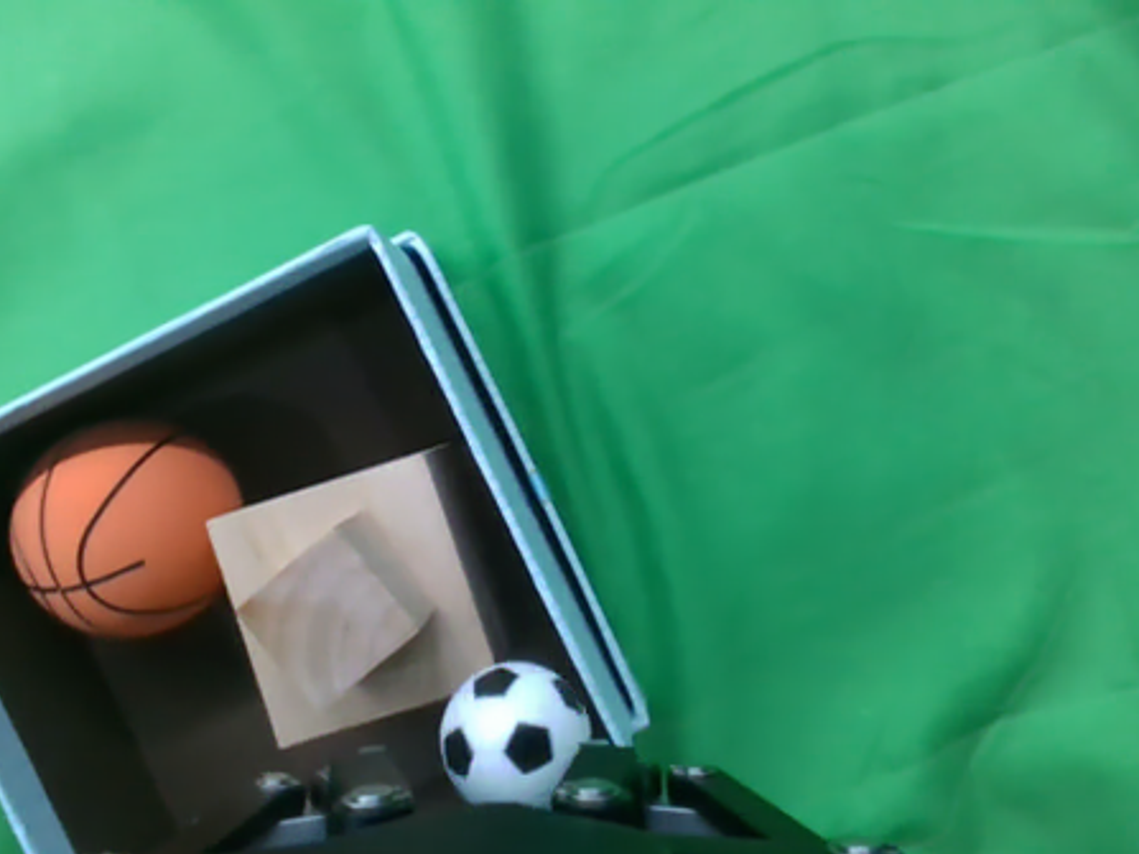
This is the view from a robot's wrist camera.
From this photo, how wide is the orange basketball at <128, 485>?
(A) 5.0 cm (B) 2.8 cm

A

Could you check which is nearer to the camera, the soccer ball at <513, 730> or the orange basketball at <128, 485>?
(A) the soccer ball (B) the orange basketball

A

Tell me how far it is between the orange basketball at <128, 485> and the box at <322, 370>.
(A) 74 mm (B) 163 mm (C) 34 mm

A

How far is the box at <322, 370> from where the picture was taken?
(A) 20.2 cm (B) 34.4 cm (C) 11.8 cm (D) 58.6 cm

B

